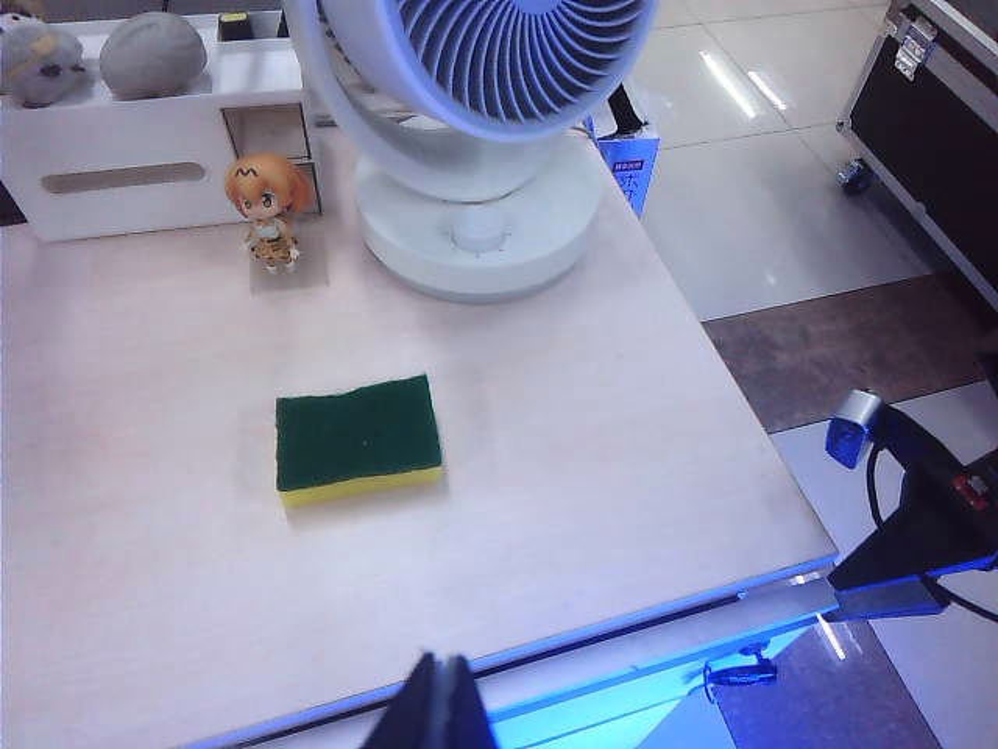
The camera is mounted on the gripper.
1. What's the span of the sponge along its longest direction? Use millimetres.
100 millimetres.
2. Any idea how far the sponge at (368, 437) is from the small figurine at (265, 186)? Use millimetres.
206 millimetres.
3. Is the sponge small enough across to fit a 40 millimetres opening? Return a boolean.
False
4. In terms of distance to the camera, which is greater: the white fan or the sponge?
The white fan.
